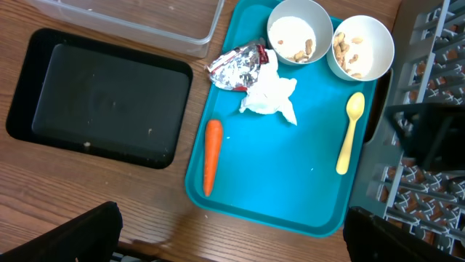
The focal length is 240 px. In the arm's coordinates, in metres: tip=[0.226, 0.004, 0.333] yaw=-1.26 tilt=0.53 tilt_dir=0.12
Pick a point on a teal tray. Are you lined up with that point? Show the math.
Teal tray: at (281, 189)
Where the gripper would land: (211, 161)
Offset right in the image ≈ 0.131 m
Offset up in the image ≈ -0.053 m
Image right, in the arm's axes = (cos(yaw), sin(yaw)) = (cos(-1.26), sin(-1.26)) = (0.306, -0.952)
Image up, in the arm's axes = (-sin(yaw), cos(yaw)) = (0.952, 0.306)
Move = offset right × image right + offset up × image up = 0.131 × (0.306, -0.952) + (-0.053) × (0.952, 0.306) = (-0.010, -0.141) m
Goal = tip + move = (0.226, 0.004) + (-0.010, -0.141) = (0.216, -0.137) m
Distance to move = √((-0.010)² + (-0.141)²) = 0.141 m
Lined up (within 0.02 m)? 0.141 ≥ 0.02, so no
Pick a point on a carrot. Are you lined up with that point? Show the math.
Carrot: at (213, 131)
Where the gripper would land: (211, 161)
Offset right in the image ≈ 0.003 m
Offset up in the image ≈ 0.052 m
Image right, in the arm's axes = (cos(yaw), sin(yaw)) = (cos(-1.26), sin(-1.26)) = (0.306, -0.952)
Image up, in the arm's axes = (-sin(yaw), cos(yaw)) = (0.952, 0.306)
Move = offset right × image right + offset up × image up = 0.003 × (0.306, -0.952) + 0.052 × (0.952, 0.306) = (0.050, 0.013) m
Goal = tip + move = (0.226, 0.004) + (0.050, 0.013) = (0.276, 0.017) m
Distance to move = √(0.050² + 0.013²) = 0.052 m
Lined up (within 0.02 m)? 0.052 ≥ 0.02, so no
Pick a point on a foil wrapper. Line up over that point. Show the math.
Foil wrapper: at (235, 69)
Where the gripper would land: (211, 161)
Offset right in the image ≈ 0.038 m
Offset up in the image ≈ 0.160 m
Image right, in the arm's axes = (cos(yaw), sin(yaw)) = (cos(-1.26), sin(-1.26)) = (0.306, -0.952)
Image up, in the arm's axes = (-sin(yaw), cos(yaw)) = (0.952, 0.306)
Move = offset right × image right + offset up × image up = 0.038 × (0.306, -0.952) + 0.160 × (0.952, 0.306) = (0.164, 0.013) m
Goal = tip + move = (0.226, 0.004) + (0.164, 0.013) = (0.390, 0.017) m
Distance to move = √(0.164² + 0.013²) = 0.165 m
Already lined up (within 0.02 m)? 0.165 ≥ 0.02, so no
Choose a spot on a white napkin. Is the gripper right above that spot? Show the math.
White napkin: at (265, 100)
Where the gripper would land: (211, 161)
Offset right in the image ≈ 0.092 m
Offset up in the image ≈ 0.107 m
Image right, in the arm's axes = (cos(yaw), sin(yaw)) = (cos(-1.26), sin(-1.26)) = (0.306, -0.952)
Image up, in the arm's axes = (-sin(yaw), cos(yaw)) = (0.952, 0.306)
Move = offset right × image right + offset up × image up = 0.092 × (0.306, -0.952) + 0.107 × (0.952, 0.306) = (0.130, -0.055) m
Goal = tip + move = (0.226, 0.004) + (0.130, -0.055) = (0.356, -0.051) m
Distance to move = √(0.130² + (-0.055)²) = 0.141 m
Lined up (within 0.02 m)? 0.141 ≥ 0.02, so no
